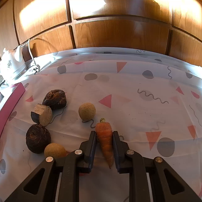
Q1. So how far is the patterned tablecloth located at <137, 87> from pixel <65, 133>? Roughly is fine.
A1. 160 mm

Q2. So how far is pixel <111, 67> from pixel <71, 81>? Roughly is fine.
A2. 102 mm

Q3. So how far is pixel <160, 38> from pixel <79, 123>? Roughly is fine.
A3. 397 mm

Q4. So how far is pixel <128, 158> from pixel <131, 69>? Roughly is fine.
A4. 203 mm

